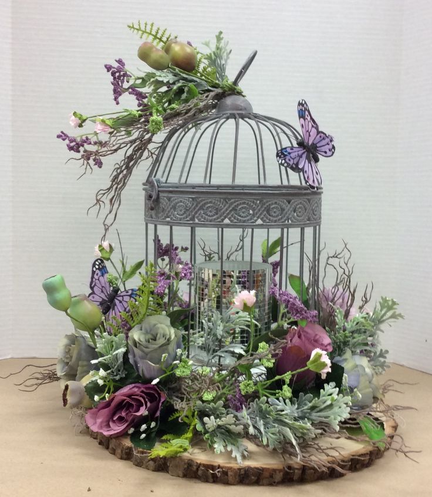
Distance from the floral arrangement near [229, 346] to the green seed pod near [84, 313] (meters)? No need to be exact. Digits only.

0.18

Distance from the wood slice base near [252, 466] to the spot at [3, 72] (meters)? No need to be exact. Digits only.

0.72

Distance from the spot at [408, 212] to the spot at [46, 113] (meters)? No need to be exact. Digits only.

0.58

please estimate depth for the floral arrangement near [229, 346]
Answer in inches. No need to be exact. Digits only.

40

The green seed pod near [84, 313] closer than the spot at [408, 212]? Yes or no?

Yes.

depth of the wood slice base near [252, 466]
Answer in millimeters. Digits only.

941

